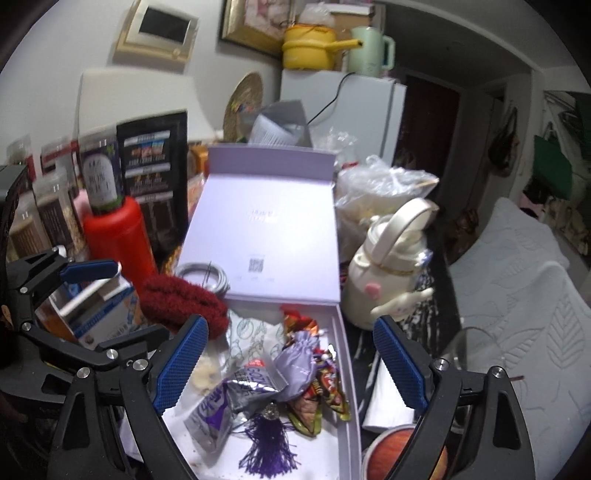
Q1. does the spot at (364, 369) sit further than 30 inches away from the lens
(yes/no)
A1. No

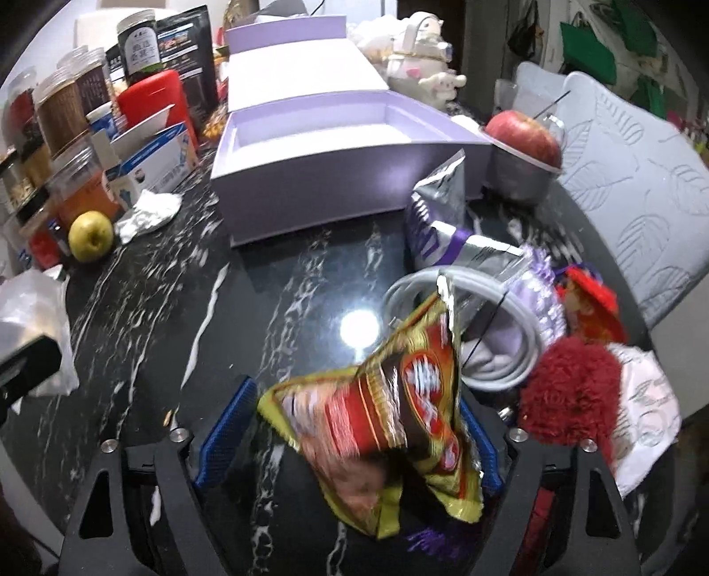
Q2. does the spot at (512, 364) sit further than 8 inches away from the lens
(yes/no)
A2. No

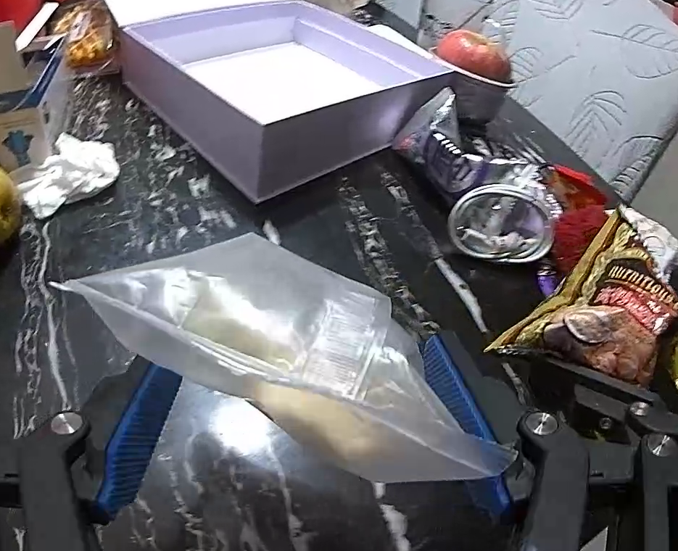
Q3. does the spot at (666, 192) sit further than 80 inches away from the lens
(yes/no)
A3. No

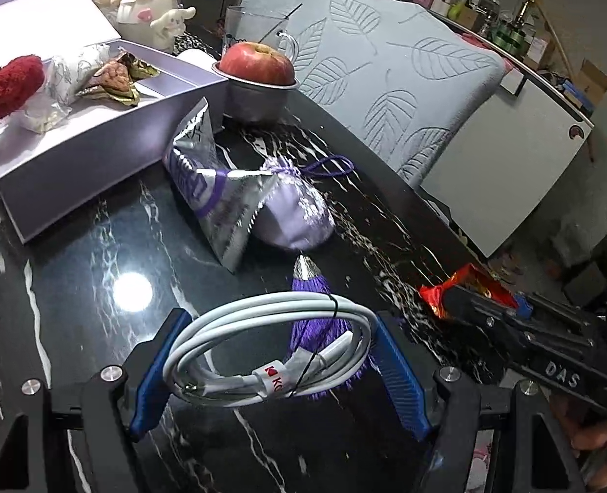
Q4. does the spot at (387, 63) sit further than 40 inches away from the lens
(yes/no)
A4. No

